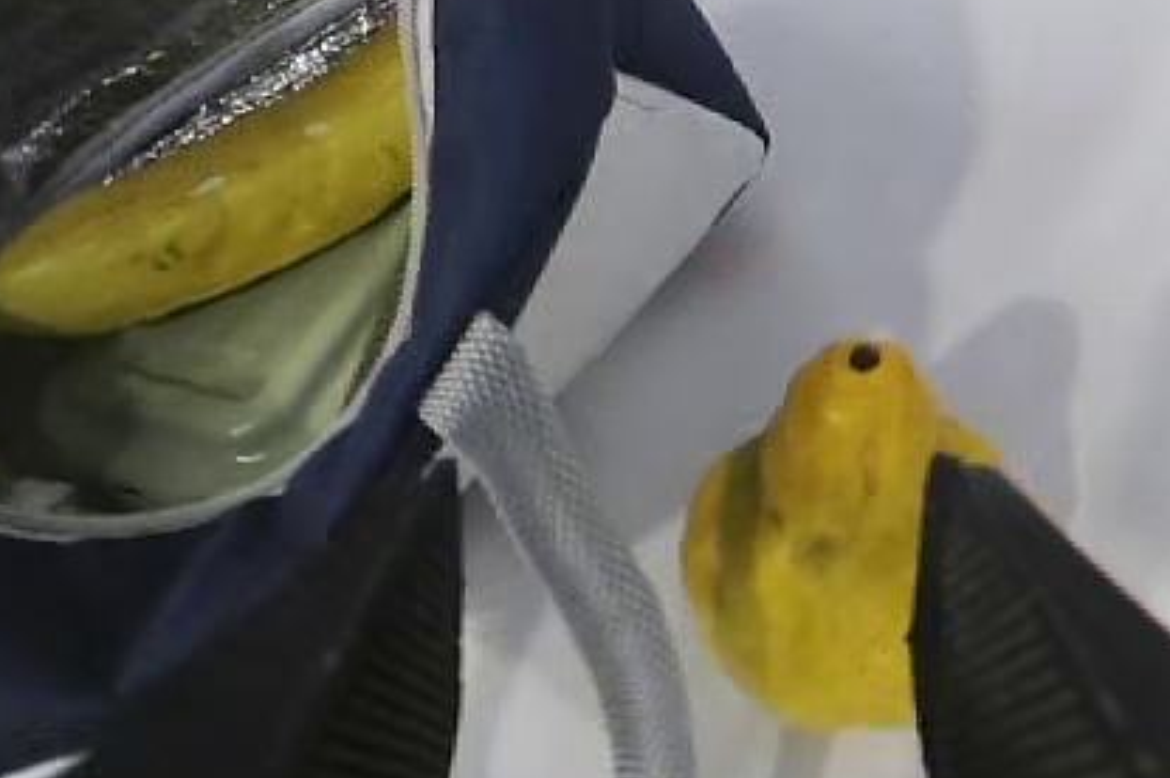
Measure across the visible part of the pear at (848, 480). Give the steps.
Actual size ≈ 7.9 cm
Edges: (768, 706), (897, 344)
Size in the image = √((897 - 768)² + (706 - 344)²) = 384 px
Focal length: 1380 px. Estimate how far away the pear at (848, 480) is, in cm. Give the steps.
Distance = focal length × actual size / size in the image = 1380 × 7.9 / 384 = 28.4 cm
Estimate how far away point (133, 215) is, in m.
0.346
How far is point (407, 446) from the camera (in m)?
0.219
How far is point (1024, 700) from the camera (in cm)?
8.9
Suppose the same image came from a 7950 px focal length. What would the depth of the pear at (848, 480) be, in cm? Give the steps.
Distance = focal length × actual size / size in the image = 7950 × 7.9 / 384 = 163.6 cm
